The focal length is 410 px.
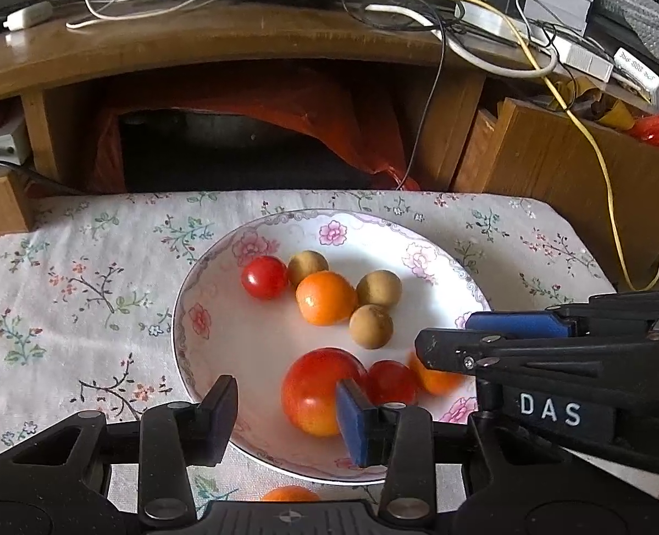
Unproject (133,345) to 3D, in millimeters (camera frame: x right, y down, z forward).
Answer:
(-118, 47, 226)

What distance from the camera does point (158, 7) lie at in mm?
321

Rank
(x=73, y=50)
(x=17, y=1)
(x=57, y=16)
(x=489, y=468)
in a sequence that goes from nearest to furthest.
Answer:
(x=489, y=468) < (x=73, y=50) < (x=57, y=16) < (x=17, y=1)

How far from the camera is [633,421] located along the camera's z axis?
7.1 centimetres

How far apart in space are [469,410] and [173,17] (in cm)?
36.9

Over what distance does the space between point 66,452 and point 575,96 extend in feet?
1.592

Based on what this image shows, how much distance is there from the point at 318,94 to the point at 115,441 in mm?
392

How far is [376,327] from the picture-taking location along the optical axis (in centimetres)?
22.7

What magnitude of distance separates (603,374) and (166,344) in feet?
0.735

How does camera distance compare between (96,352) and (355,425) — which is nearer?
(355,425)

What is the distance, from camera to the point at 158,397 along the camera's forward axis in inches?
8.11

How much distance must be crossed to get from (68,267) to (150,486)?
259 mm

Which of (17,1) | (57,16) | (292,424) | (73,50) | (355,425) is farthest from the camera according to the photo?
(17,1)

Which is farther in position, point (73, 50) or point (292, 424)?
point (73, 50)

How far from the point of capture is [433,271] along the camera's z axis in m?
0.274

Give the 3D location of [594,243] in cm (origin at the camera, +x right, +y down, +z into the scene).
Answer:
(34.3, -3.6, 45.0)

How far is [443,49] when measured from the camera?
1.020 feet

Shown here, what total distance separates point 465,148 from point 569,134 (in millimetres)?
139

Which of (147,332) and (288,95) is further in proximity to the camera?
(288,95)

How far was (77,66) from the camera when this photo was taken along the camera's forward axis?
0.740 ft

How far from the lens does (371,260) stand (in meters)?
0.288

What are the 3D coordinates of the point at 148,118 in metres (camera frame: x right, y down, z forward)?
(-0.171, -0.146, 0.351)

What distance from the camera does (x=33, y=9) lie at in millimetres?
314
